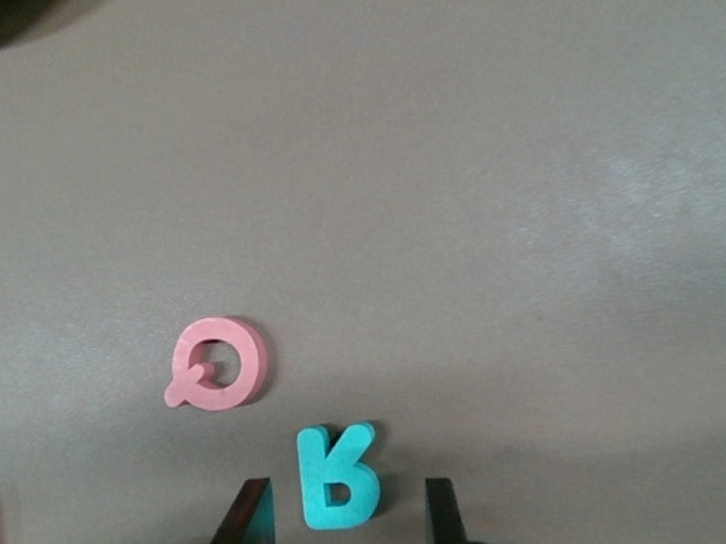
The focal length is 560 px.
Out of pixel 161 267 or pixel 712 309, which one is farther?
pixel 161 267

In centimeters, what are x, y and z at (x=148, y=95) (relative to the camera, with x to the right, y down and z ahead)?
(-8.0, -6.6, 21.6)

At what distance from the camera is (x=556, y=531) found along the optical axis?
0.584ft

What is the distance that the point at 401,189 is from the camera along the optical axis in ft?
0.65

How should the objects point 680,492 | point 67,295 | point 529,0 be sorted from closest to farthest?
point 680,492, point 529,0, point 67,295

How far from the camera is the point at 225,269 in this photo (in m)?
0.21

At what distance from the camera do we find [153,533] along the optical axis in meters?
0.20

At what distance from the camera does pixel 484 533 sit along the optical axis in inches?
7.16

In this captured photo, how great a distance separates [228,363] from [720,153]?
0.18 metres

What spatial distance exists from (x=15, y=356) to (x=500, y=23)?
0.22 metres

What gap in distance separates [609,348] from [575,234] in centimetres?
3.9

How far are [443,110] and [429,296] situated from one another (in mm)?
65

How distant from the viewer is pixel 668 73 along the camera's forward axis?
0.18 metres

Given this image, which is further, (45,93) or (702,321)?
(45,93)

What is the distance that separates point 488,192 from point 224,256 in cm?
9.6

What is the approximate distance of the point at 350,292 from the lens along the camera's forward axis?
197 millimetres

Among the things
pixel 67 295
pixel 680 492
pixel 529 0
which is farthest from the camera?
pixel 67 295

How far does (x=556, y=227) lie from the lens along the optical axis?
18.7 centimetres

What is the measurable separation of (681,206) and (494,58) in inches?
3.16

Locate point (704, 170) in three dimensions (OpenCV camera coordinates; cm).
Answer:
(11.2, -3.3, 18.0)

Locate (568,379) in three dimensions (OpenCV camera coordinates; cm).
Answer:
(6.8, 3.6, 18.2)

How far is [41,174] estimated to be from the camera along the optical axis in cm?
22.1
